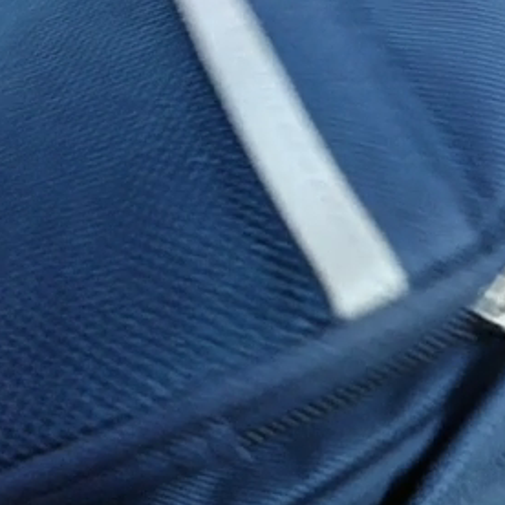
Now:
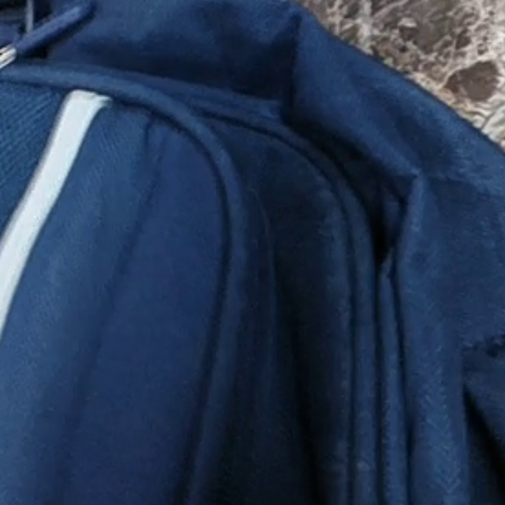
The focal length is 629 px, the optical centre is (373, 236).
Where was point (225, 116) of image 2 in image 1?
out of view
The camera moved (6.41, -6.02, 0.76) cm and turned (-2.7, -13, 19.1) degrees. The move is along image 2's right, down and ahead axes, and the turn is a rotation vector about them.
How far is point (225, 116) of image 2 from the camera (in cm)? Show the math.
Match in image 1: out of view, so can't triangulate
Estimated depth: about 15.1 cm
